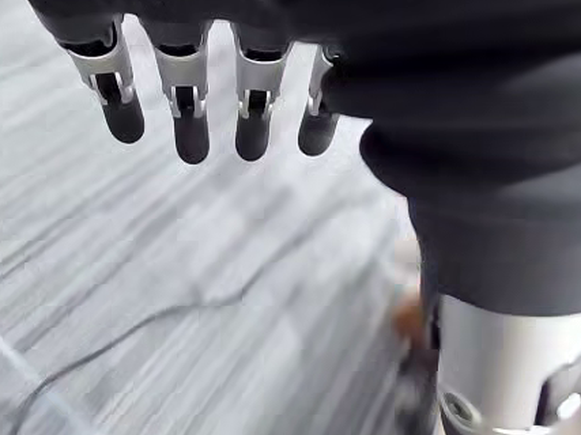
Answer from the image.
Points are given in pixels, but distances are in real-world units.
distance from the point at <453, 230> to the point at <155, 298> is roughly 24 in
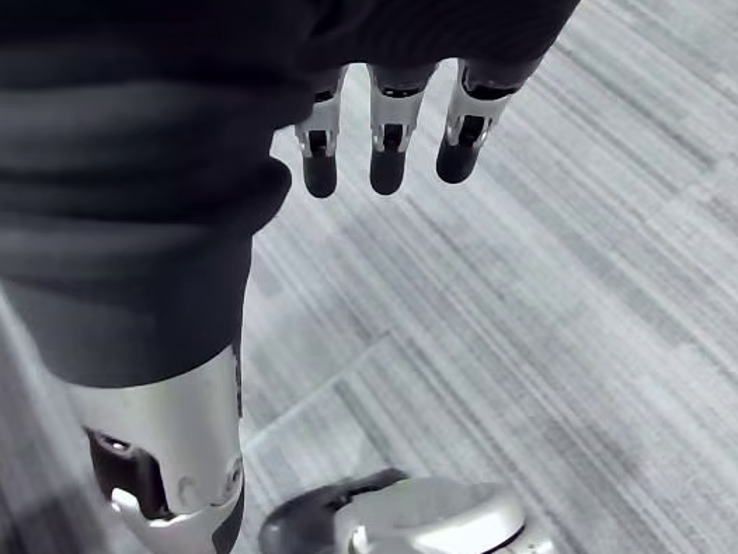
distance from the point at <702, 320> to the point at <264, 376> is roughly 23 in
